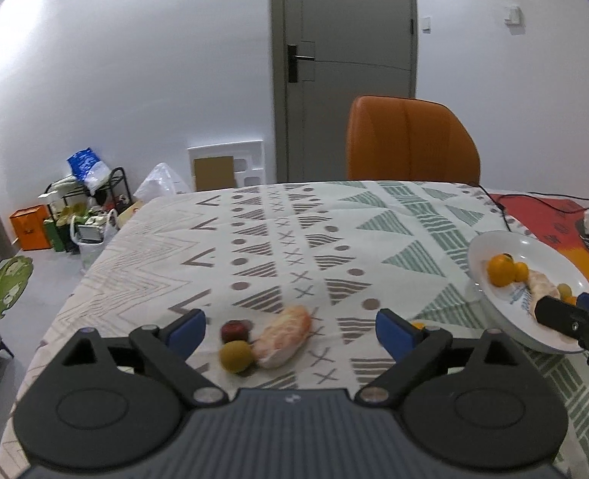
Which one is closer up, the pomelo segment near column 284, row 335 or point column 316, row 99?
pomelo segment near column 284, row 335
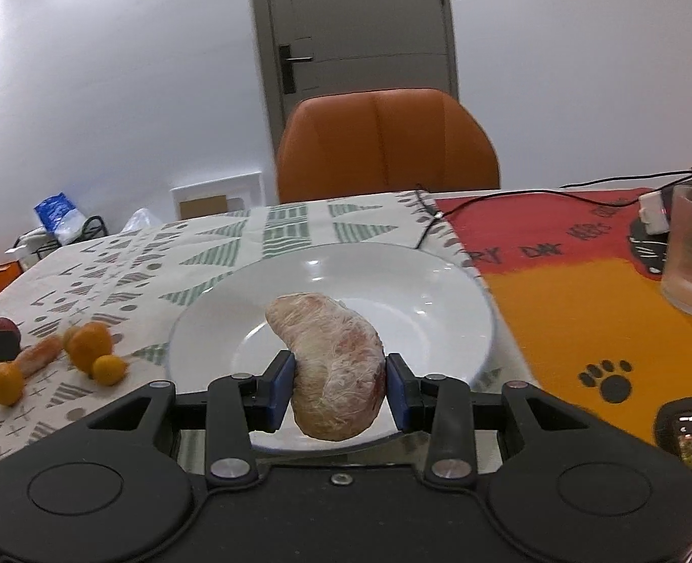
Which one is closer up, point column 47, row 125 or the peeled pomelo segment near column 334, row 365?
peeled pomelo segment near column 334, row 365
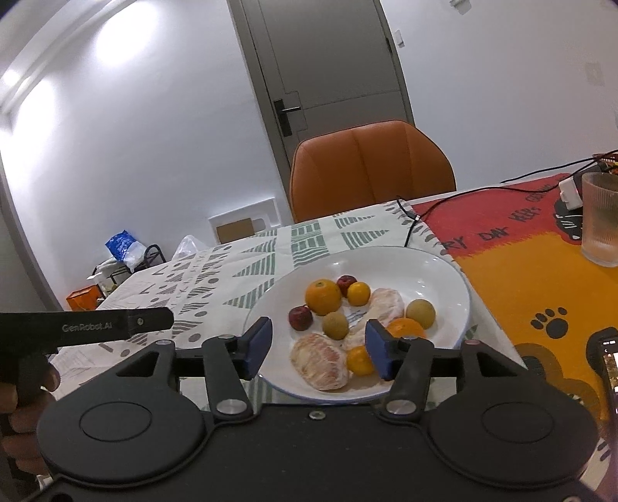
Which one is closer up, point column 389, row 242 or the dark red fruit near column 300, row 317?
dark red fruit near column 300, row 317
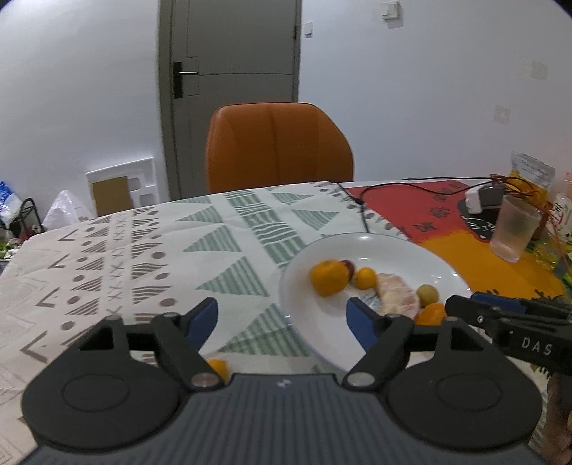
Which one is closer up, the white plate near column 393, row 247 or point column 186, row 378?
point column 186, row 378
